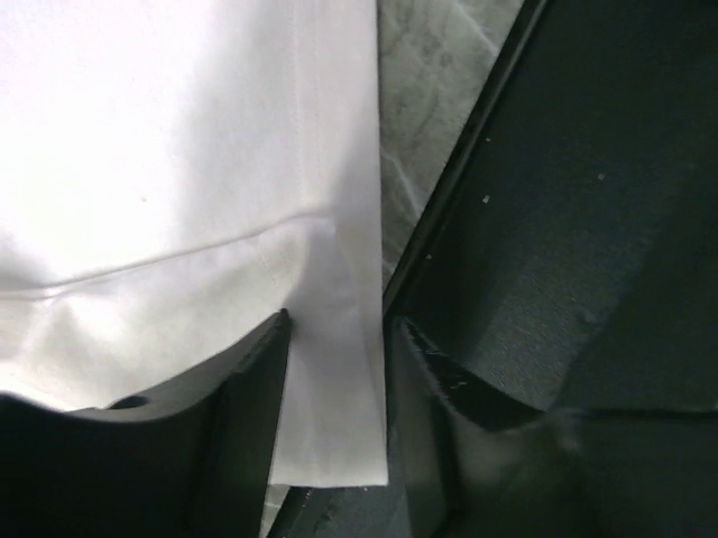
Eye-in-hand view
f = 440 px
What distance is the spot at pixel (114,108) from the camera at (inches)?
Approx. 5.5 in.
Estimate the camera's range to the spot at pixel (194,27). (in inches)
Approx. 5.2 in.
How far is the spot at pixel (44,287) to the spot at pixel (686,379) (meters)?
Approx. 0.228 m.
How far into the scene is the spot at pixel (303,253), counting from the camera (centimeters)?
Approx. 14.2 cm.
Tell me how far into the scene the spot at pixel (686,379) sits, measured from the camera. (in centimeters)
Approx. 15.1 cm.
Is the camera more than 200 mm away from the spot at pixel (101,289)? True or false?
False.
